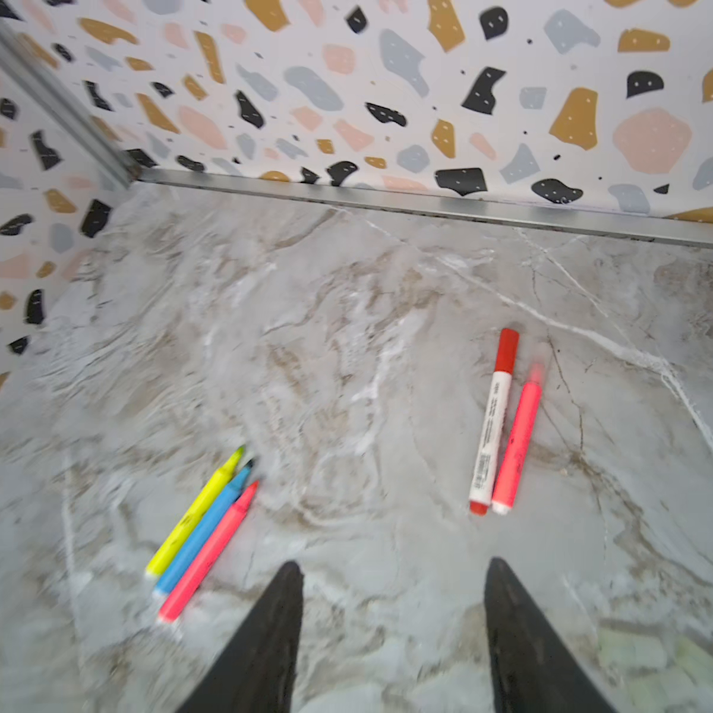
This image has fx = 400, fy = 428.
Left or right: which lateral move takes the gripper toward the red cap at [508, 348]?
right
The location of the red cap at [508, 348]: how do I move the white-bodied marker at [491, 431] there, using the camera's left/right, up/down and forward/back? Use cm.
right: 2.1; up: 6.2; forward: 2.4
